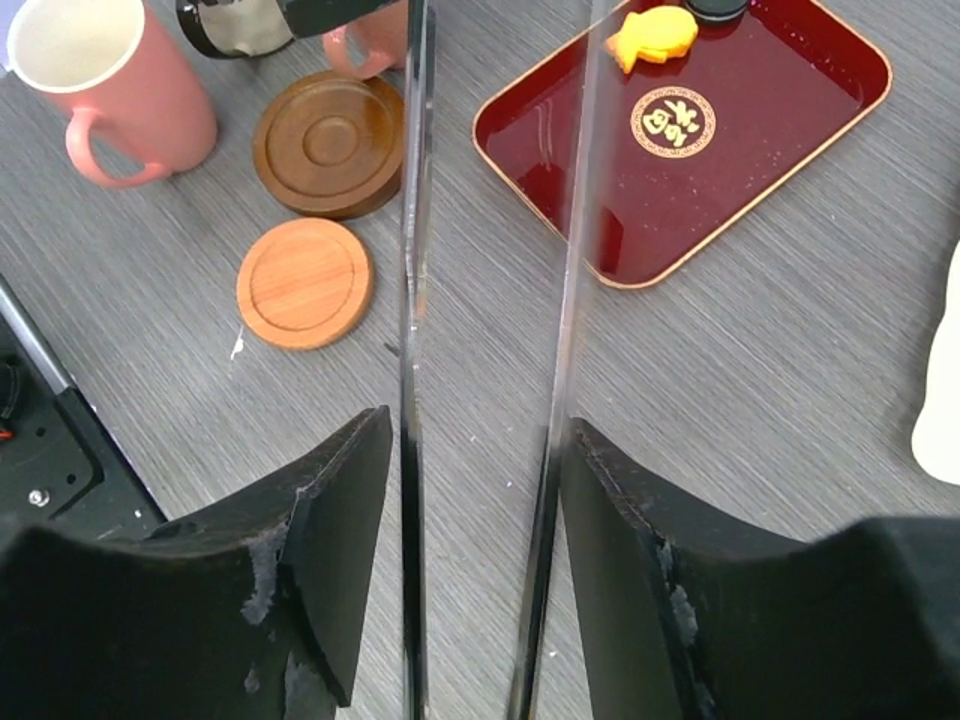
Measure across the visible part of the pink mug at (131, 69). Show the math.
Physical size ≈ 7.3 cm
Opposite edges: (67, 112), (172, 43)
Apparent size = √((172 - 67)² + (112 - 43)²) = 126 px
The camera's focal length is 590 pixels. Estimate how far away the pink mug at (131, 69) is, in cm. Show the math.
Depth = focal length × physical size / apparent size = 590 × 7.3 / 126 = 34.2 cm
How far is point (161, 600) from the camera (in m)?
0.049
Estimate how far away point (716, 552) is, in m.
0.063
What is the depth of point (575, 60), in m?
0.410
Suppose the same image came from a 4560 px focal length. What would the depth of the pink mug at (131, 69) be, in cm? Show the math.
Depth = focal length × physical size / apparent size = 4560 × 7.3 / 126 = 264.2 cm
